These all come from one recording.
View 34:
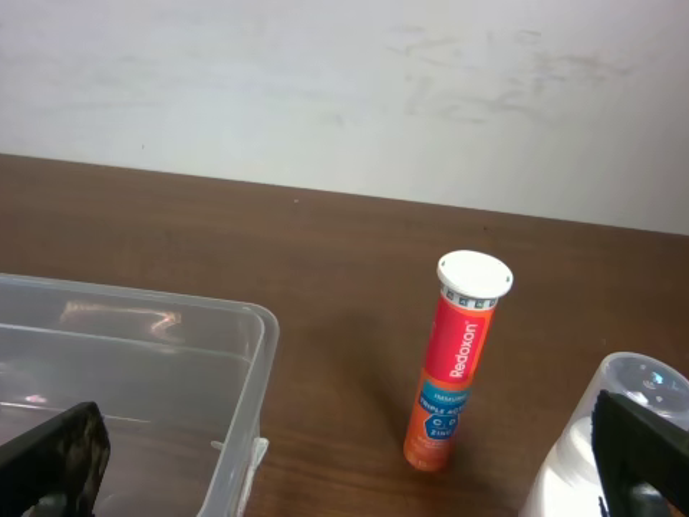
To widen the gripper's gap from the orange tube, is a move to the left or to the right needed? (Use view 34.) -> left
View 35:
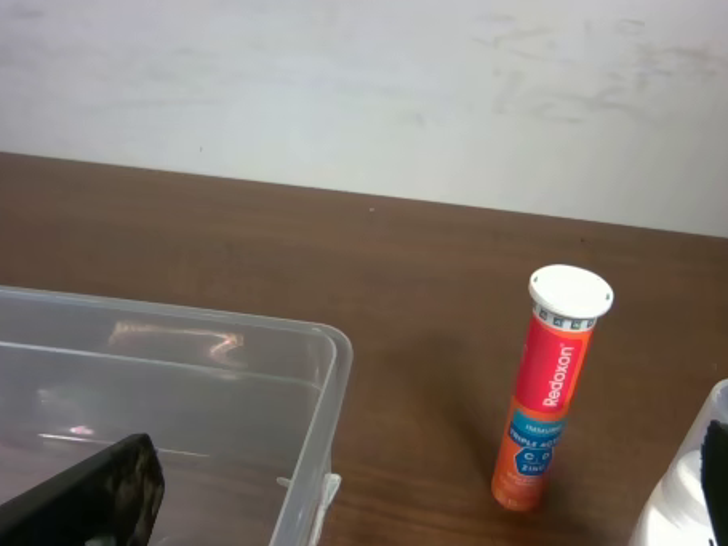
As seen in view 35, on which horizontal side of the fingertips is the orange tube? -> right
